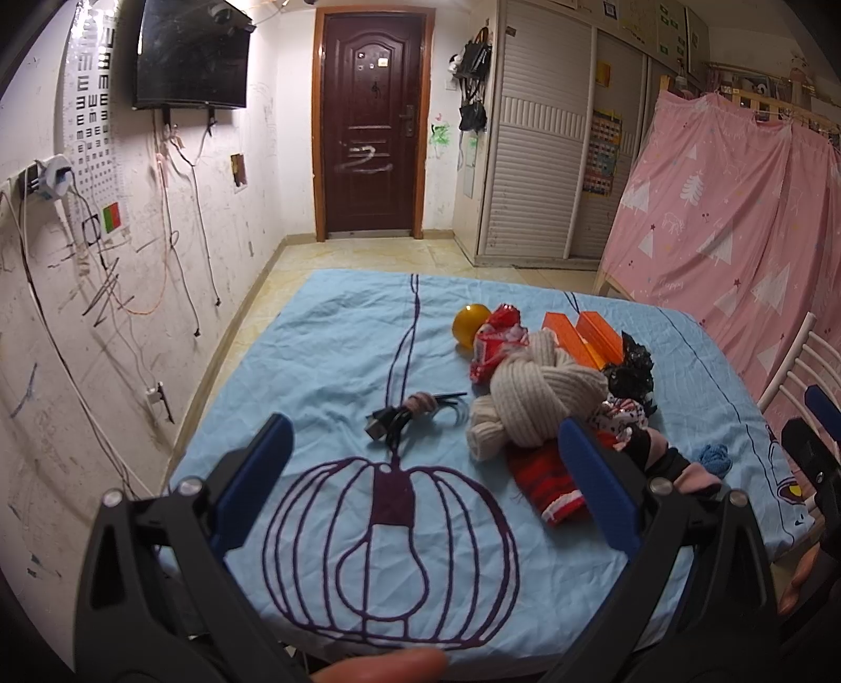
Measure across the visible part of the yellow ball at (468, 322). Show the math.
Physical size ~ 4.1 cm
Endpoints: (458, 345), (477, 304)
Size in pixels = sqrt((477 - 458)**2 + (345 - 304)**2) = 45 px
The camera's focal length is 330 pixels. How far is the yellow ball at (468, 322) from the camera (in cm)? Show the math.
Distance from the camera = focal length * physical size / size in pixels = 330 * 4.1 / 45 = 30.1 cm
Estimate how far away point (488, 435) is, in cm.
18.3
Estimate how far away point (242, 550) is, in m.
0.128
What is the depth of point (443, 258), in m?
2.366
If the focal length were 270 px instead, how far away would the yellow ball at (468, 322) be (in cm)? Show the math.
Distance from the camera = focal length * physical size / size in pixels = 270 * 4.1 / 45 = 24.6 cm
